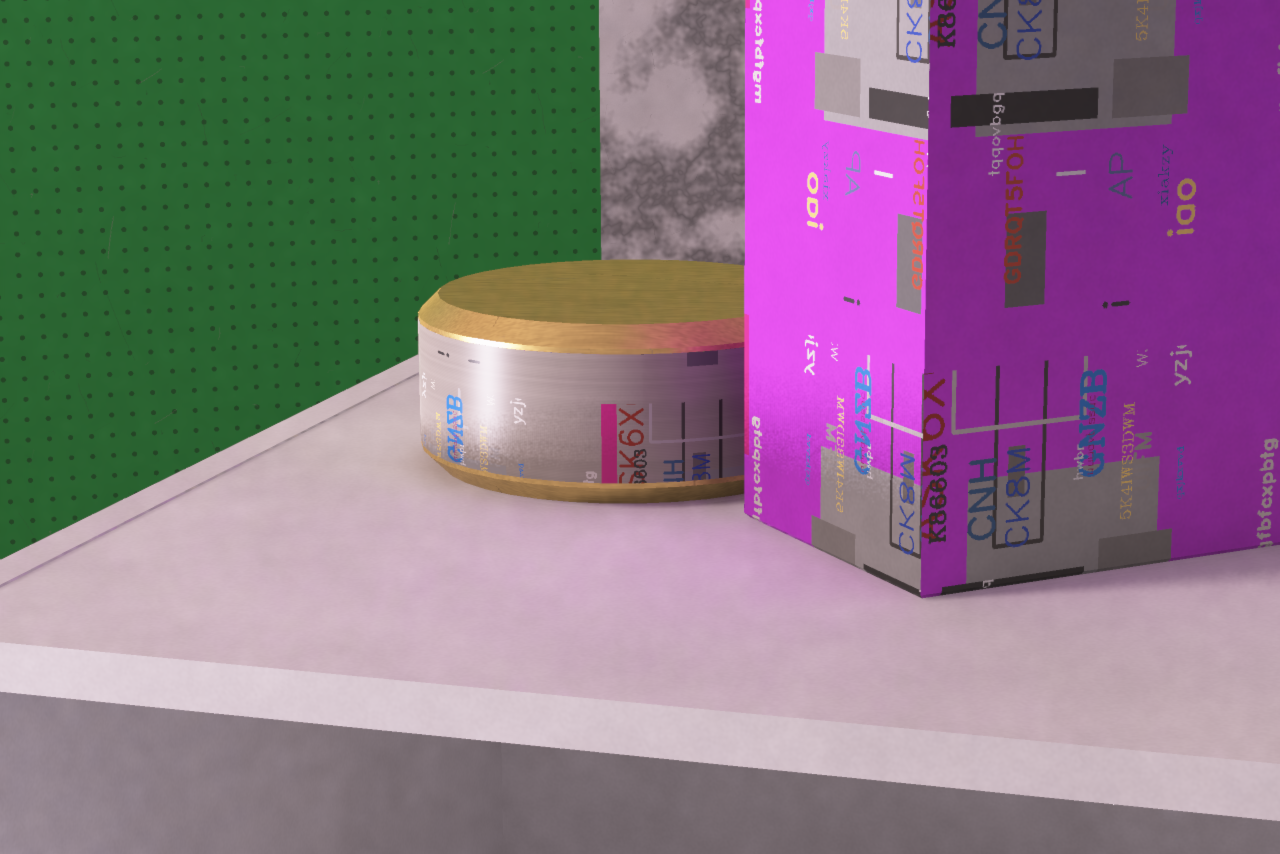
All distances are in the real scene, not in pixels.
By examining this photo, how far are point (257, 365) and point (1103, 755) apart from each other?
9.267 ft

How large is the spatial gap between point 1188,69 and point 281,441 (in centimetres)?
21.3

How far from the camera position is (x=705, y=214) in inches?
105.29

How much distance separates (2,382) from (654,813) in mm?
2502

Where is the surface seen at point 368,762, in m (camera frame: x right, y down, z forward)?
(-0.063, 0.078, 0.635)

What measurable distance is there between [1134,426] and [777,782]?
0.25m

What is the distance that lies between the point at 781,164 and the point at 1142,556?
0.309 ft

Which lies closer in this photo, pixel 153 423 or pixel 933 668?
pixel 933 668

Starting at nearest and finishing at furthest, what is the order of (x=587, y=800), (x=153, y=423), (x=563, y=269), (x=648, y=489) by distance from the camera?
(x=648, y=489) < (x=563, y=269) < (x=587, y=800) < (x=153, y=423)

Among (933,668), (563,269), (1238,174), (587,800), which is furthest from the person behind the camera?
(587,800)

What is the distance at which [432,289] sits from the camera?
319.5cm

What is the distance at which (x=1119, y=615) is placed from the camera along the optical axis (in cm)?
45.3

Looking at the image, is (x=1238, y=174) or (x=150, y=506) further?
(x=150, y=506)

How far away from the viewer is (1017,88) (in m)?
0.45

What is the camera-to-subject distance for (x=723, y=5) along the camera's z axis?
263.0cm

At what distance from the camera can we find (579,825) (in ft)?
2.36

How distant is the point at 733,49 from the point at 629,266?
2.08 meters

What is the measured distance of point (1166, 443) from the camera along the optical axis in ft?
1.57

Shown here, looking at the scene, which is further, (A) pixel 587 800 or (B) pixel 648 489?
(A) pixel 587 800

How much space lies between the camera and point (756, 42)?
494 mm

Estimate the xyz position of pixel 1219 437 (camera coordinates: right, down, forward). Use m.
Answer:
(0.102, 0.002, 0.483)

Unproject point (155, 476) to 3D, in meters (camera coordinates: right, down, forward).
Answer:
(-0.558, 0.057, 3.166)

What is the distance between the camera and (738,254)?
2682 millimetres
